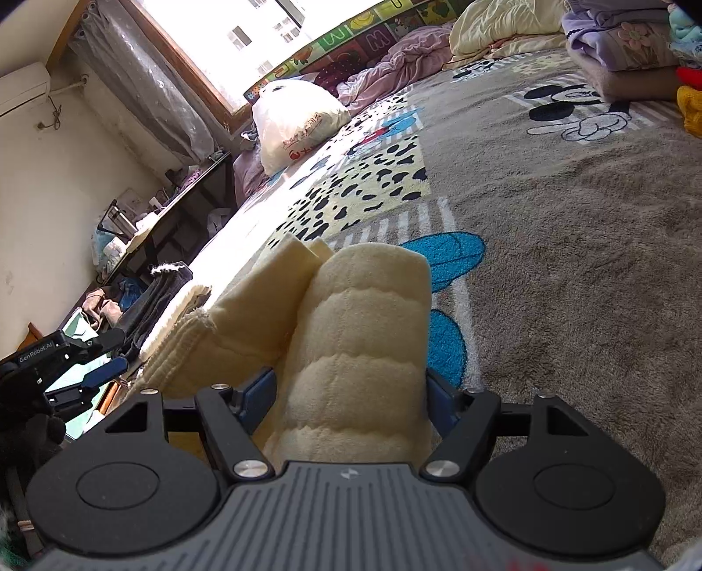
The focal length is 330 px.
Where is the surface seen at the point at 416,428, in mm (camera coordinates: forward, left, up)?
(107, -25, -46)

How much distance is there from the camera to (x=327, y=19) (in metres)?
1.229

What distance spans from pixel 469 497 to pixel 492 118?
0.483m

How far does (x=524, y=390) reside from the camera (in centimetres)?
14.4

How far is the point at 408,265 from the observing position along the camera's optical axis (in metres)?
0.143

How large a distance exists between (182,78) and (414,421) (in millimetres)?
2149

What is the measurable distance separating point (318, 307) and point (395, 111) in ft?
2.696

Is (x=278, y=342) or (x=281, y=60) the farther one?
(x=281, y=60)

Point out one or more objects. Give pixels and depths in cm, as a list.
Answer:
- thick cream fleece garment (364, 334): 12.3 cm
- grey cartoon-print blanket (570, 246): 18.0 cm

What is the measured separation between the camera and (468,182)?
12.29 inches

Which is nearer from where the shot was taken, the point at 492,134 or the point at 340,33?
the point at 492,134

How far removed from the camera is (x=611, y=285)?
14.3 centimetres

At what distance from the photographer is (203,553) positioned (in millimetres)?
33

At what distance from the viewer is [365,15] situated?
3.689 ft

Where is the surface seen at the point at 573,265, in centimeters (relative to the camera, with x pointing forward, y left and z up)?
(17.1, -14.4, 2.0)

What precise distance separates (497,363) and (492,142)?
30.1 cm

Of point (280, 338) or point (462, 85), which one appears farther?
point (462, 85)

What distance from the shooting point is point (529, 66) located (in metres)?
0.483
